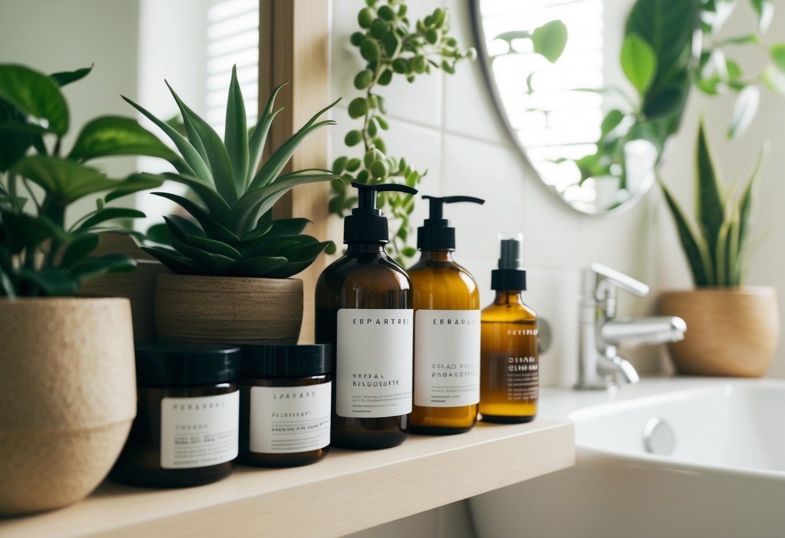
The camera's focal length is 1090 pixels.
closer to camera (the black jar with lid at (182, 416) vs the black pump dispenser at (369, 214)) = The black jar with lid
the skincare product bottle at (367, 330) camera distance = 828 millimetres
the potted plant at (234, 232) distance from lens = 844 millimetres
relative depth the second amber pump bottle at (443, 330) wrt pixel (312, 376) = 119 millimetres
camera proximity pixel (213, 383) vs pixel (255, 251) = Pixel (213, 383)
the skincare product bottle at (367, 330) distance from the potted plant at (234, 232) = 129 millimetres
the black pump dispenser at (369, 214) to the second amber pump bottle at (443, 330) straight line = 116 millimetres
